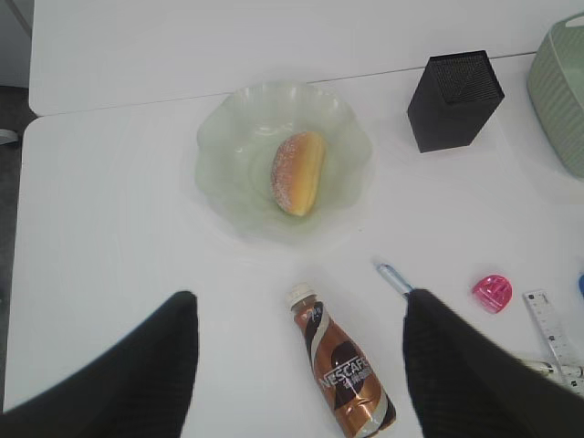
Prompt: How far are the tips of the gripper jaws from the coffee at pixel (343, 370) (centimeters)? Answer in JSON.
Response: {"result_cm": 36.2}

